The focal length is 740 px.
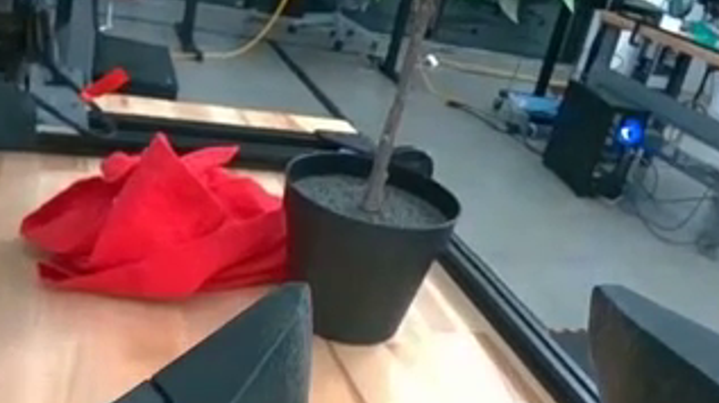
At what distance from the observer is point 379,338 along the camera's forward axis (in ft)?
1.61

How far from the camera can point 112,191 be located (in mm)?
511

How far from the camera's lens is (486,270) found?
23.77 inches

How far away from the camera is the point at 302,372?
0.10m

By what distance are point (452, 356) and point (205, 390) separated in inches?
17.57

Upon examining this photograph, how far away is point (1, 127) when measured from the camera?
1.167ft

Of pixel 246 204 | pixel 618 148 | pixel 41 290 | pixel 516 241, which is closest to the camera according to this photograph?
pixel 41 290

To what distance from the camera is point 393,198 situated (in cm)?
52.3

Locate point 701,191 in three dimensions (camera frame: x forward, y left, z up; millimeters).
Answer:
(3653, -1742, 52)

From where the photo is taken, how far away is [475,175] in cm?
347.3

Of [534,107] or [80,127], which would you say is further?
[534,107]

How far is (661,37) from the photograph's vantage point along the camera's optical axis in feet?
10.81

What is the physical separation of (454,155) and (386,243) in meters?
3.26

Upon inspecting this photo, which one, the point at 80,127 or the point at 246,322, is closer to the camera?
the point at 246,322

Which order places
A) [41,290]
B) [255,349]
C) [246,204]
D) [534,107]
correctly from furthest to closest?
[534,107]
[246,204]
[41,290]
[255,349]

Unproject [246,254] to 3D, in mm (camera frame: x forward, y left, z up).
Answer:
(511, 77, -36)

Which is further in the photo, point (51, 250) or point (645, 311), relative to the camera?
point (51, 250)

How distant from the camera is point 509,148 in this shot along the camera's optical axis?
3988 mm

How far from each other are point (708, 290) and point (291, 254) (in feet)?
9.06

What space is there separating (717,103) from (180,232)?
3602 mm

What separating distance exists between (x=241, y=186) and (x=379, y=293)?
15.2 cm

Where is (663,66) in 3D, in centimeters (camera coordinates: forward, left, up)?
(359.7, -152.2, 67.6)

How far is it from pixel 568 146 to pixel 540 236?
822mm
